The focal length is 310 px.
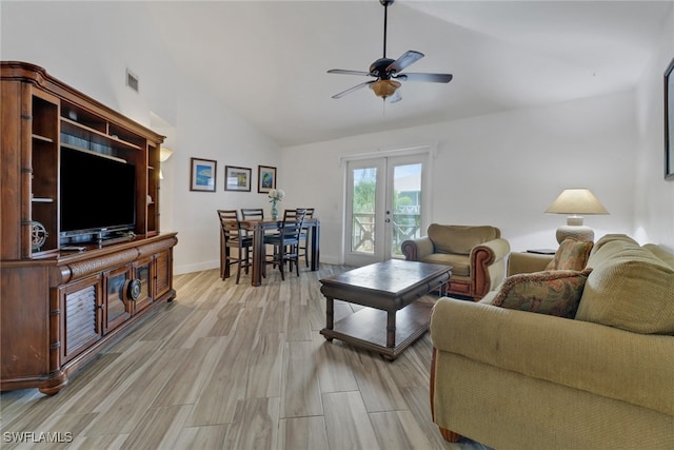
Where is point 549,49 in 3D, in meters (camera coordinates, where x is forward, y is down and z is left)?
(2.76, -1.58, -1.91)

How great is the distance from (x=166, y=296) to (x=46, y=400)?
1.57m

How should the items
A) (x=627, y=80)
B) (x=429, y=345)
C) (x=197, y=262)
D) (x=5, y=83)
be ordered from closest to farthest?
(x=5, y=83) < (x=429, y=345) < (x=627, y=80) < (x=197, y=262)

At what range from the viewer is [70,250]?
6.40 feet

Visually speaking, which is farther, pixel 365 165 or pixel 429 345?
pixel 365 165

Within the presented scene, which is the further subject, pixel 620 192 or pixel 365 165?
pixel 365 165

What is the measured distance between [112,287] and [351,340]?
5.97 ft

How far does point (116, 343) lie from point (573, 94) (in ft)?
16.6

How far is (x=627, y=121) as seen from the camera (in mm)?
3266

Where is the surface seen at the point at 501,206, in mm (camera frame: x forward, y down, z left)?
(4051, -250, -2173)

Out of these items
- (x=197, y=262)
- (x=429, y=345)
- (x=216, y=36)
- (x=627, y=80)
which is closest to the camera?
(x=429, y=345)

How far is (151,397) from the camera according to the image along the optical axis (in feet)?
5.60

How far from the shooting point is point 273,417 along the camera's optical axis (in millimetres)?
1556

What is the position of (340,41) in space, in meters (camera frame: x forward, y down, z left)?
(3.35, -2.00, -0.04)

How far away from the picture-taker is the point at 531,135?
12.5 ft

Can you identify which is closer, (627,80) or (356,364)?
(356,364)

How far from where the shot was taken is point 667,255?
64.4 inches

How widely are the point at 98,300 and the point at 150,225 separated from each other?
1356mm

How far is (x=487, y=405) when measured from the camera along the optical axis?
1.25m

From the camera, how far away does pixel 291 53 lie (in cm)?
372

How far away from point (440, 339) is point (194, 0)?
400 centimetres

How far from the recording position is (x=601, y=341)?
1.03 meters

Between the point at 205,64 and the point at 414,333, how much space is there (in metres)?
4.37
